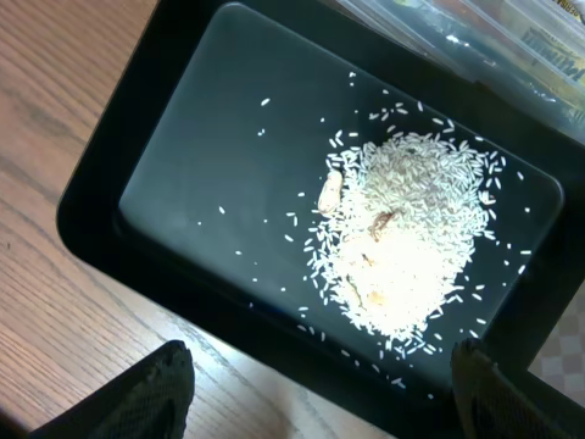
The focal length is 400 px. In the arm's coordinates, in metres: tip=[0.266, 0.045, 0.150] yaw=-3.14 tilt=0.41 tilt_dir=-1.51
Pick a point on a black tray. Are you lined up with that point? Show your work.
Black tray: at (143, 226)
Where the gripper would land: (323, 261)
Offset right in the picture ≈ -0.118 m
Offset up in the picture ≈ 0.020 m
Picture right, in the arm's axes = (cos(yaw), sin(yaw)) = (cos(-3.14), sin(-3.14)) = (-1.000, -0.002)
Picture up, in the arm's axes = (-sin(yaw), cos(yaw)) = (0.002, -1.000)
Move = offset right * picture right + offset up * picture up = -0.118 * (-1.000, -0.002) + 0.020 * (0.002, -1.000) = (0.118, -0.020) m
Target = tip + move = (0.266, 0.045) + (0.118, -0.020) = (0.384, 0.025) m
Distance to move = sqrt(0.118^2 + (-0.020)^2) = 0.120 m
Lined up (within 0.02 m)? 0.120 >= 0.02, so no
